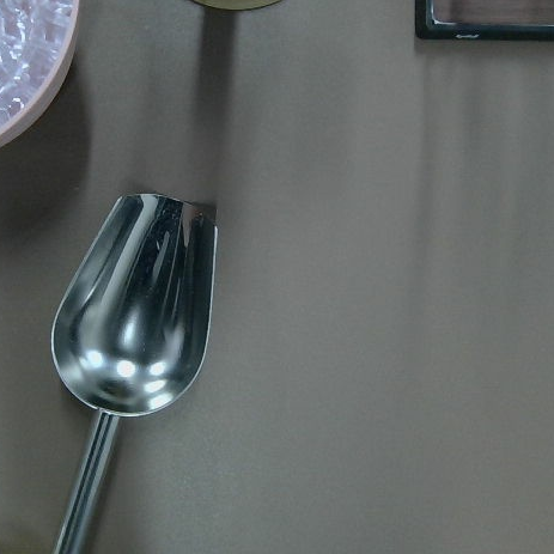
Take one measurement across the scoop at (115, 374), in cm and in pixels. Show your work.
Physical size ≈ 8.4 cm
Endpoints: (57, 369), (192, 381)
Size in the image = √((192 - 57)² + (381 - 369)²) = 136 px
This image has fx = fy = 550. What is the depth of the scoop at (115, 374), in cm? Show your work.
Depth = focal length · physical size / size in the image = 550 · 8.4 / 136 = 34.0 cm
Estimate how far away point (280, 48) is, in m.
0.372
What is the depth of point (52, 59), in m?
0.312
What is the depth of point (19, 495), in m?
0.368
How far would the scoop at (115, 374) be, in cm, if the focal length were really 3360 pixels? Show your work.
Depth = focal length · physical size / size in the image = 3360 · 8.4 / 136 = 207.5 cm
